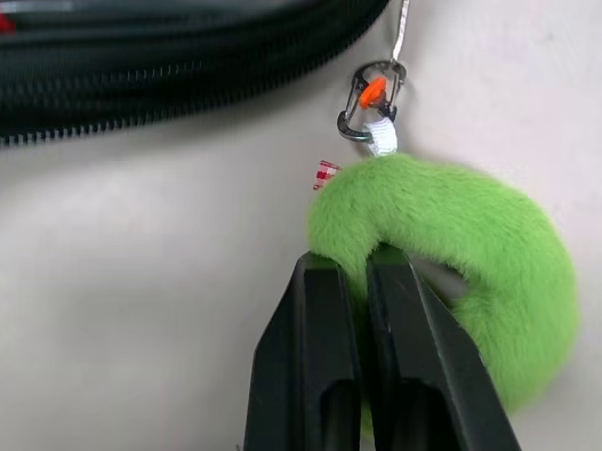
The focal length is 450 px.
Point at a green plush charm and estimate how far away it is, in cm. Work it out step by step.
Location: (479, 273)
Endpoints: (339, 171), (573, 345)
Apparent size = sqrt((573 - 339)^2 + (345 - 171)^2) = 292 px
True size ≈ 6.0 cm
Distance = focal length * true size / apparent size = 450 * 6.0 / 292 = 9.2 cm
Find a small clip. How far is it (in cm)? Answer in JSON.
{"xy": [370, 102], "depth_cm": 11.0}
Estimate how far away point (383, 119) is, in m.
0.110
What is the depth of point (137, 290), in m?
0.108
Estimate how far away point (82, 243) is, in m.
0.108
